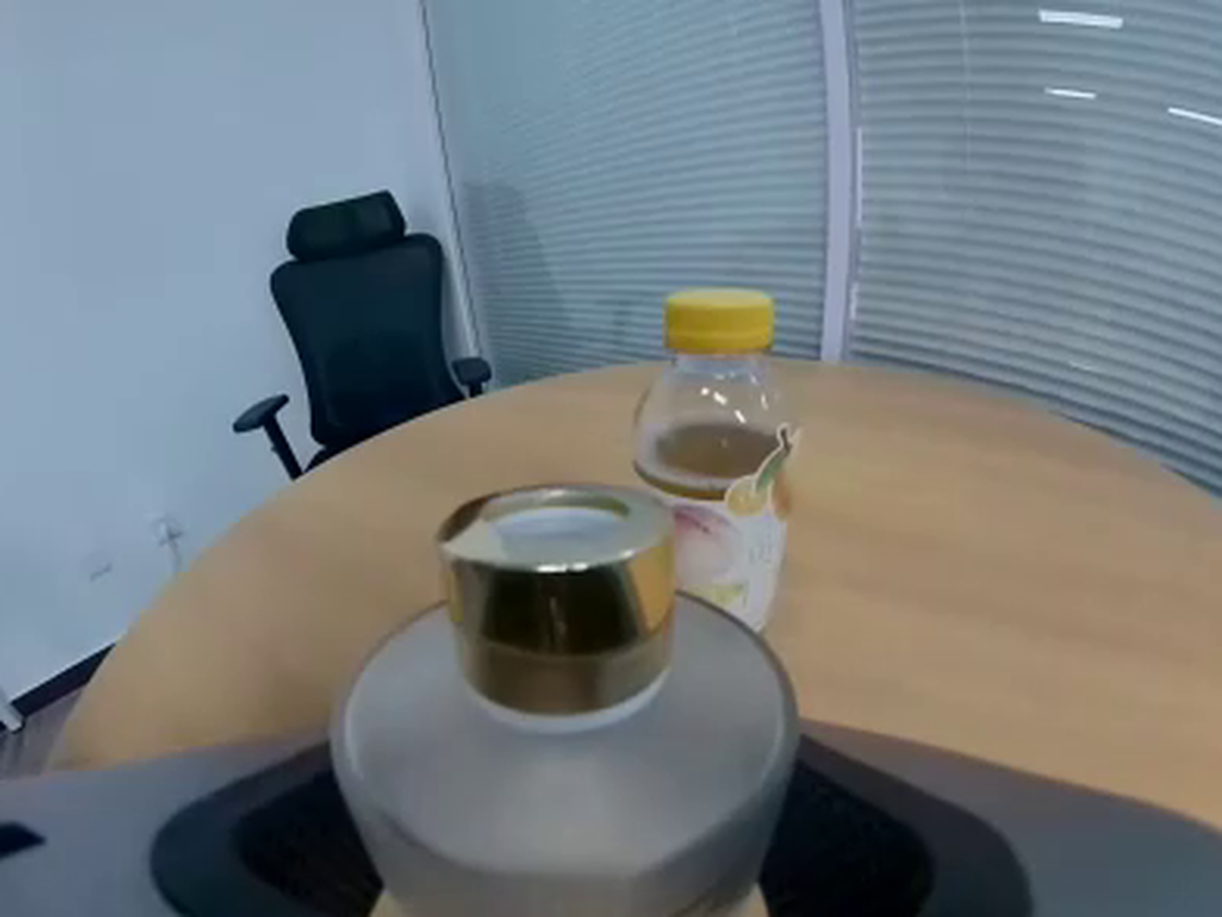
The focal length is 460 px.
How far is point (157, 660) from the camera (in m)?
0.251
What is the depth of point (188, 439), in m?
1.210
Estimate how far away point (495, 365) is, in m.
1.442
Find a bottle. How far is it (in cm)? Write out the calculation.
Position in the image: (710, 430)
Endpoints: (635, 460), (785, 460)
Span in the image = 785 - 635 = 150 px
Physical span: about 5.8 cm
Depth = focal length * physical span / span in the image = 460 * 5.8 / 150 = 17.8 cm
